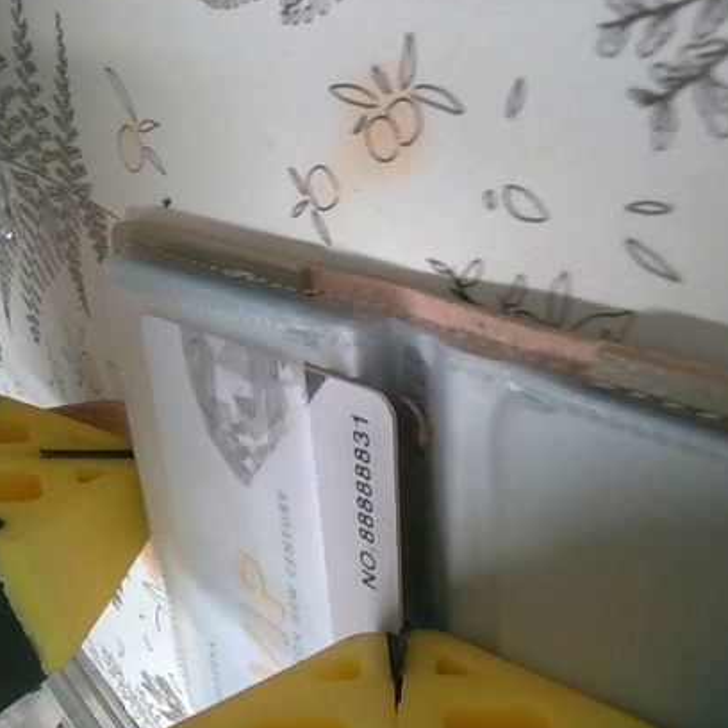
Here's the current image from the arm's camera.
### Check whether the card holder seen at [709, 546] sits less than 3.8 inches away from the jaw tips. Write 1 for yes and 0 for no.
1

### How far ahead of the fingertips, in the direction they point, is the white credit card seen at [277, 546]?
roughly 1.5 centimeters

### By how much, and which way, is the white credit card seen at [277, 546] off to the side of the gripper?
1.7 centimeters left

